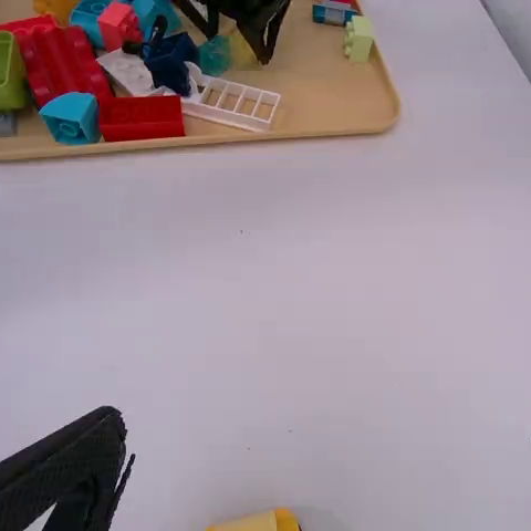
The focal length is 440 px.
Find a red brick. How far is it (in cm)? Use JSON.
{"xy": [142, 118], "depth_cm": 34.9}
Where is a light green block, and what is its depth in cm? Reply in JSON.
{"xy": [357, 40], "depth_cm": 43.4}
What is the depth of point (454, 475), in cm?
28.4
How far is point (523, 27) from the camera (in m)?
0.521
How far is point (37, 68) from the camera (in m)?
0.354
